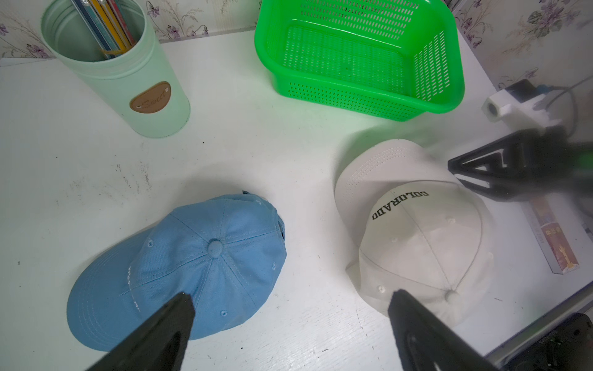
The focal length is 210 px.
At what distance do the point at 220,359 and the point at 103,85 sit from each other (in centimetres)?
36.5

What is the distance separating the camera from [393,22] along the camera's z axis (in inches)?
18.35

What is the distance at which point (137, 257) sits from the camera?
22.8 centimetres

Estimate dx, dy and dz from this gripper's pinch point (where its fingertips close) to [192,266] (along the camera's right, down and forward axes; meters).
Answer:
(-0.104, 0.030, 0.121)

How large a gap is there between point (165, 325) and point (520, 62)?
0.864 metres

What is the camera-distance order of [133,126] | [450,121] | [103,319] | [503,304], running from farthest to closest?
[450,121] > [503,304] > [133,126] > [103,319]

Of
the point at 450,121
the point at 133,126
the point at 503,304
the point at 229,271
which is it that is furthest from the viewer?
the point at 450,121

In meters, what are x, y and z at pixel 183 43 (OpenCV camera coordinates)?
(-0.221, -0.265, 0.423)

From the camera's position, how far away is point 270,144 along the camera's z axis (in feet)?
1.285

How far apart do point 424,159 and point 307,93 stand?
228 mm

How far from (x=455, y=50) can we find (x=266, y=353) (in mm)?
592

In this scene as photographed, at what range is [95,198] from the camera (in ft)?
1.064

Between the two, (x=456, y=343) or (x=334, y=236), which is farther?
(x=334, y=236)

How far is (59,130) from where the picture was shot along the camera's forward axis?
0.343 m

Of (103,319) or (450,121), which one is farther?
(450,121)

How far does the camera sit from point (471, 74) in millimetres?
523

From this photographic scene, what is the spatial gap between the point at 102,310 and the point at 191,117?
29.3 cm

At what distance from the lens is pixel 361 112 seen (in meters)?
0.432

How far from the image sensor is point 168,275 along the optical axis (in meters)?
0.216

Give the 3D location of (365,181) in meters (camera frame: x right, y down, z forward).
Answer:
(0.121, -0.003, 0.345)

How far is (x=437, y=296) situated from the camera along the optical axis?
0.227 meters

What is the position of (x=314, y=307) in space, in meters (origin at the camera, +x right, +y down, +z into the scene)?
(0.035, 0.185, 0.330)

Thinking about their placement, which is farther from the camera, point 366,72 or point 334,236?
point 366,72

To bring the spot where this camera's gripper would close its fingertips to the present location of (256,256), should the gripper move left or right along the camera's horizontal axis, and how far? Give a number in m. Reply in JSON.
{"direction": "left", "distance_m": 0.043}

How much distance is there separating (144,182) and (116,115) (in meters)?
0.128

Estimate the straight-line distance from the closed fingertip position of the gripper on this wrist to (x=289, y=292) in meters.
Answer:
0.260

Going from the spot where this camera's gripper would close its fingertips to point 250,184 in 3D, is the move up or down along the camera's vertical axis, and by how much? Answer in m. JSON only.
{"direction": "up", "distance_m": 0.048}
